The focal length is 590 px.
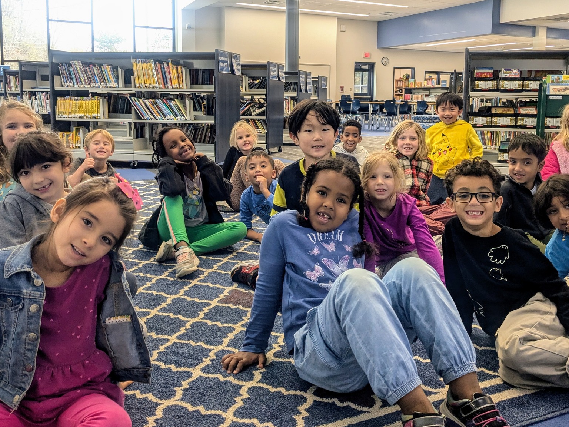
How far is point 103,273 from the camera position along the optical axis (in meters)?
1.37

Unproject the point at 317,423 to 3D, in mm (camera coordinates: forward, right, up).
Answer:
(1542, 87, -553)

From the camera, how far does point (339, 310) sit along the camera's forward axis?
1358 mm

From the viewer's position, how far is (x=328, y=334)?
4.64ft

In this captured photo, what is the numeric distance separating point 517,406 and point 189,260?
6.03 feet

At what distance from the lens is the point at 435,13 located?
16509 mm

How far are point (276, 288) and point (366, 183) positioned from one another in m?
0.65

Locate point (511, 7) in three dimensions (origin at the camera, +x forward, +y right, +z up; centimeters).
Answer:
(1450, 571, 518)

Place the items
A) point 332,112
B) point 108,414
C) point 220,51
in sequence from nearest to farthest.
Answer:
point 108,414 → point 332,112 → point 220,51

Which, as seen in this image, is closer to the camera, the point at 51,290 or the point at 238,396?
the point at 51,290

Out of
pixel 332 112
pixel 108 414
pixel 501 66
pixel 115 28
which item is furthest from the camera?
pixel 115 28

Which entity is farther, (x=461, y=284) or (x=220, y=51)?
(x=220, y=51)

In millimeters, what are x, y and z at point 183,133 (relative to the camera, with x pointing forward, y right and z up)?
(3327, -567, 450)

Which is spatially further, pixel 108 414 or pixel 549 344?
pixel 549 344

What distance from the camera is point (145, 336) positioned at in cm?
143

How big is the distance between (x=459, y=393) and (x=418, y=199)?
2.42 meters

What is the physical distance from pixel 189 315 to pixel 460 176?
1233 millimetres

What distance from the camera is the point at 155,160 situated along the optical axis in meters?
3.63

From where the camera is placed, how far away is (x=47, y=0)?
15370mm

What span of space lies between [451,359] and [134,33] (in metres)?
16.4

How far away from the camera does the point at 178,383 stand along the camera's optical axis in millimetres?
1802

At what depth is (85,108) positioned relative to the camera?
284 inches

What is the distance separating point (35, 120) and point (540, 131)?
390 centimetres
